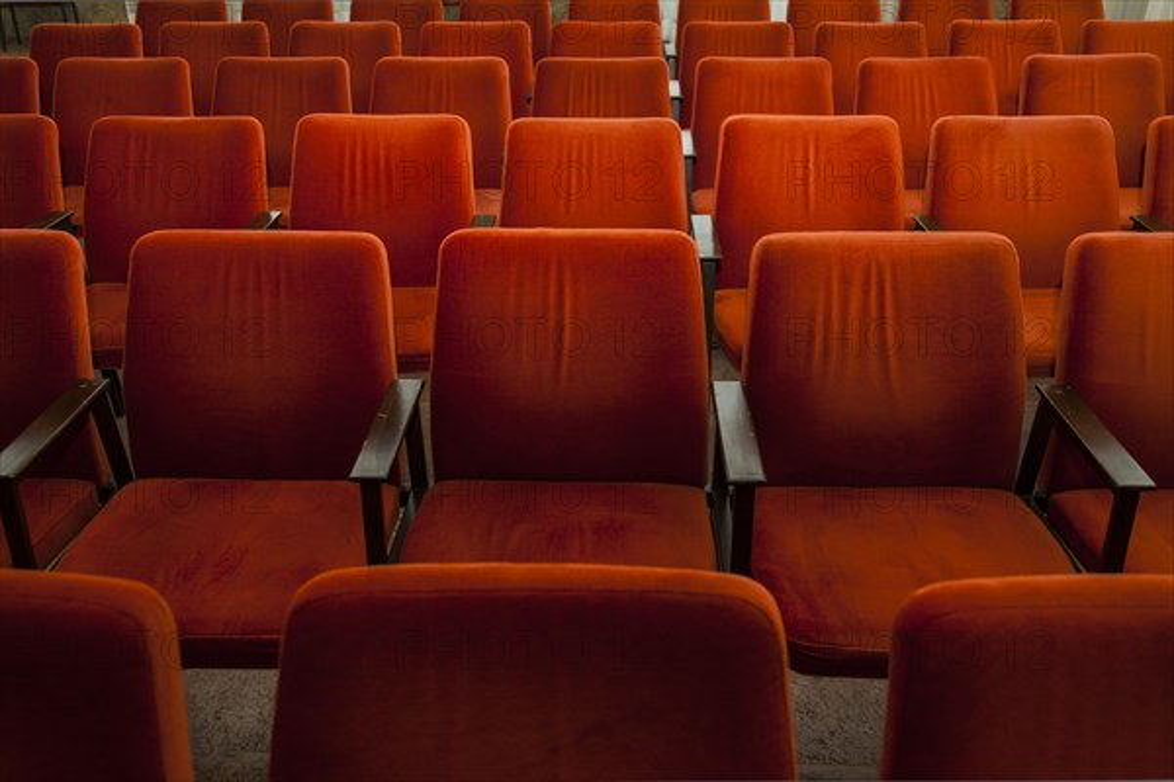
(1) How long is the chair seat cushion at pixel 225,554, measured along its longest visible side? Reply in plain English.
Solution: Probably 46 cm.
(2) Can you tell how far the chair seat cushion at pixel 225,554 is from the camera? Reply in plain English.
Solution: I'd estimate 233 cm.
